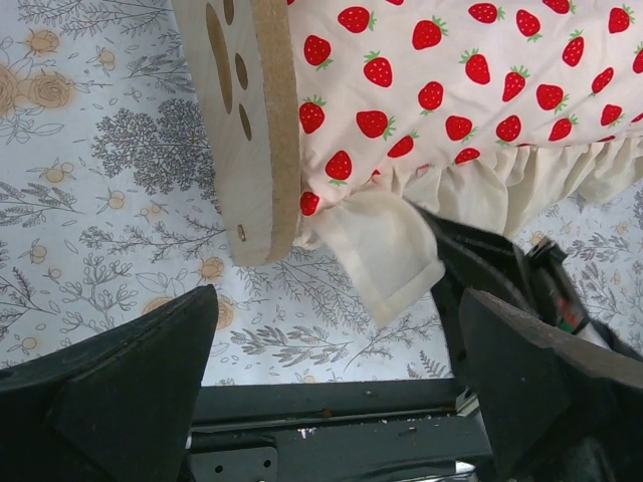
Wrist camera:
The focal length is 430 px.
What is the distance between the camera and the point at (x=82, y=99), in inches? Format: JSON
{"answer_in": 14.0}

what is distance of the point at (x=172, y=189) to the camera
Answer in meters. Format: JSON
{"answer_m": 0.372}

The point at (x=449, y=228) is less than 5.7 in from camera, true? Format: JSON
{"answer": false}

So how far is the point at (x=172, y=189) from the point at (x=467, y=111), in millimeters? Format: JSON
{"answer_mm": 246}

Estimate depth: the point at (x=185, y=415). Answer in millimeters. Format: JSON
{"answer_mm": 124}

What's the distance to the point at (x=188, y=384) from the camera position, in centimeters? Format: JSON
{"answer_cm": 12.5}

